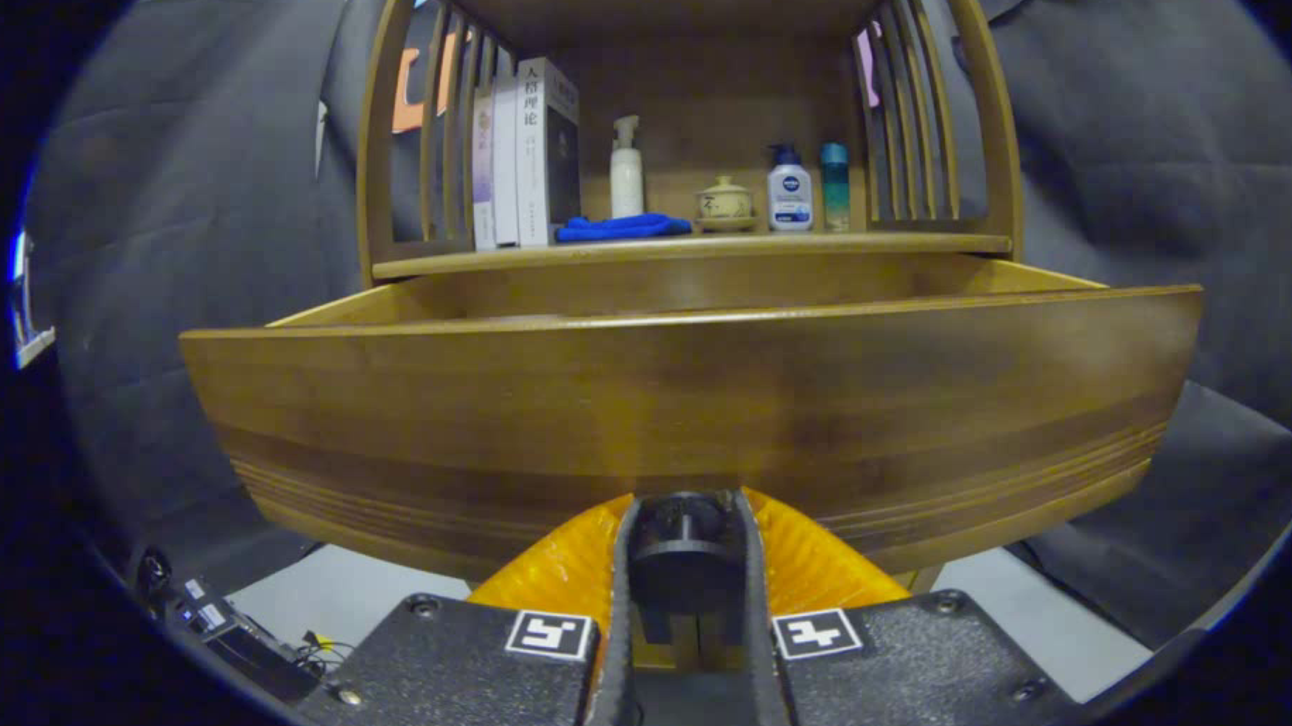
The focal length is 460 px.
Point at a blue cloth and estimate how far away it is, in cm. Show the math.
Position in the image: (653, 224)
Endpoints: (557, 230), (688, 223)
Size in the image = √((688 − 557)² + (230 − 223)²) = 131 px
Real size ≈ 16.6 cm
Distance = focal length × real size ÷ size in the image = 460 × 16.6 ÷ 131 = 58.3 cm
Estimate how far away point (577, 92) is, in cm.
59.9
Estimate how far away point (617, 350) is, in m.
0.131
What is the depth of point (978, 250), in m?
0.318
